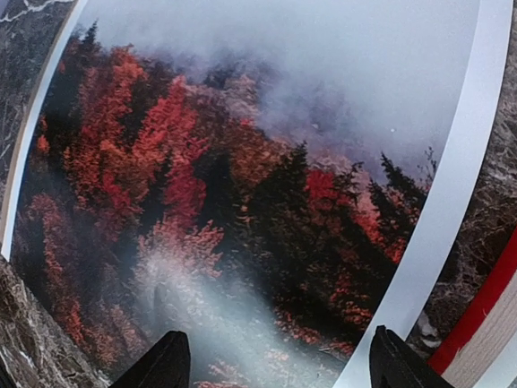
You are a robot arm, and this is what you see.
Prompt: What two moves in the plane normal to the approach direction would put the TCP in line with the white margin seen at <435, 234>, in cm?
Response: right 5.9 centimetres; up 2.7 centimetres

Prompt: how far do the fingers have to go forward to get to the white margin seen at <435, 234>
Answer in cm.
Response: approximately 2.7 centimetres

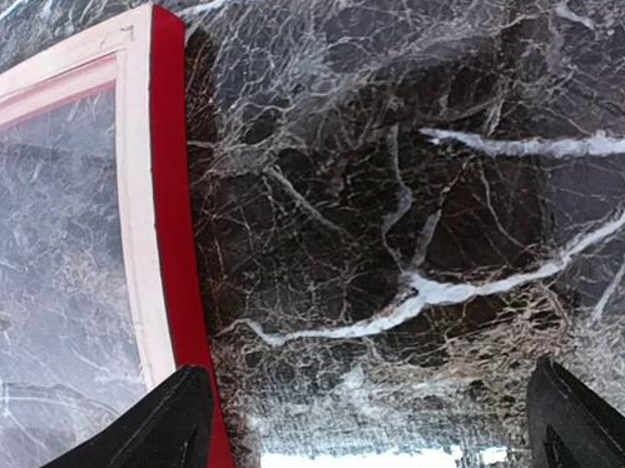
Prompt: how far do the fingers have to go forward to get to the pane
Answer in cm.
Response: approximately 4.4 centimetres

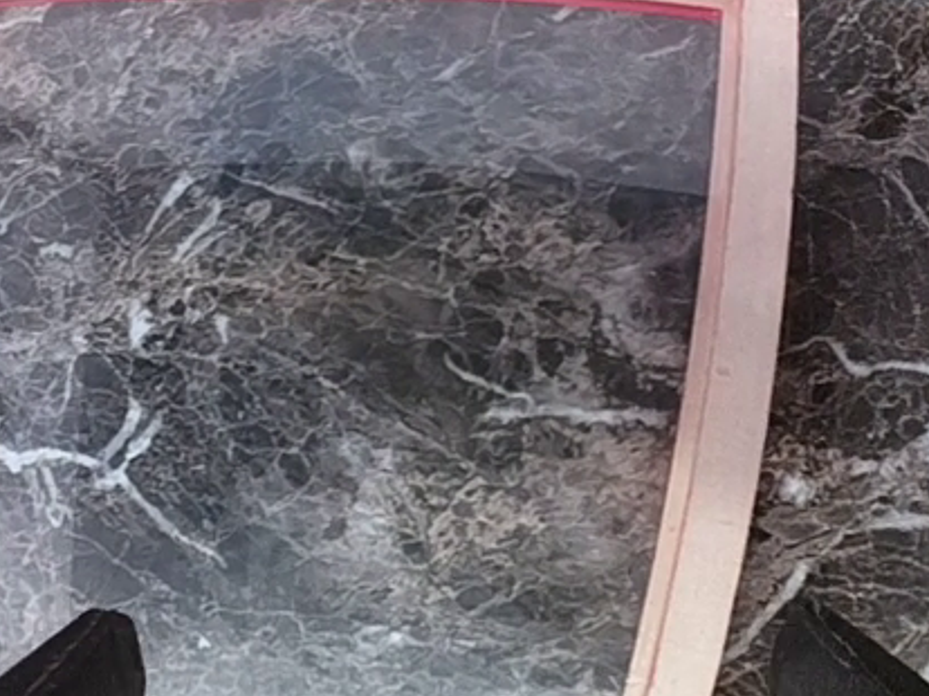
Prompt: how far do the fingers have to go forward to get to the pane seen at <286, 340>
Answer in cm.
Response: approximately 12.5 centimetres

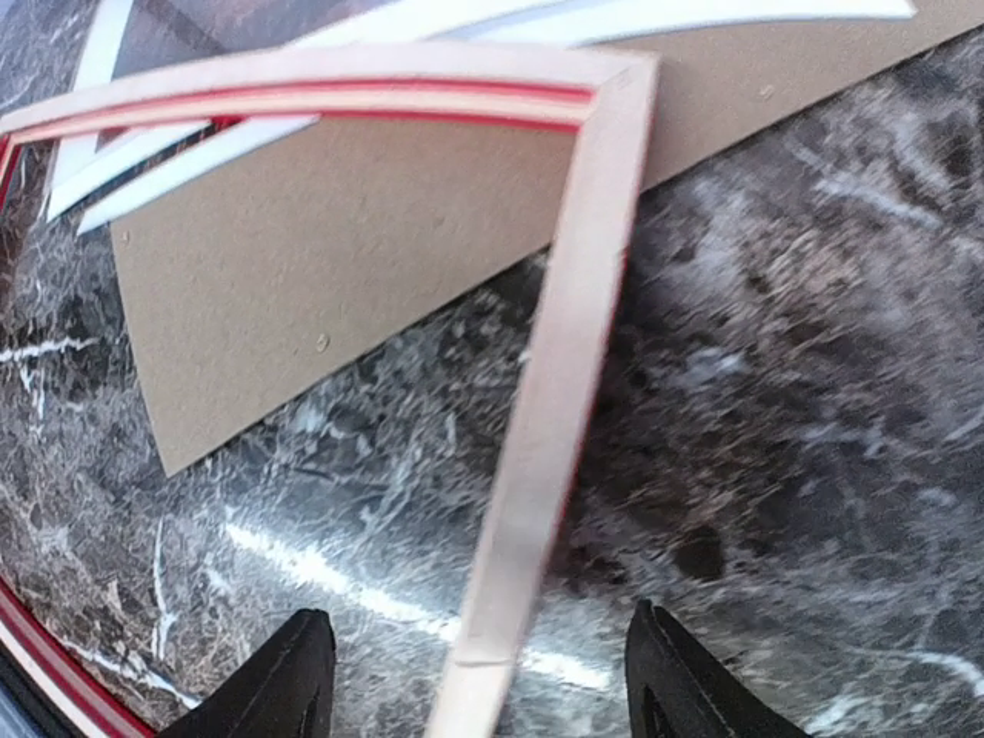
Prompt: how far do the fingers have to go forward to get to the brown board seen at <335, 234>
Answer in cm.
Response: approximately 11.8 centimetres

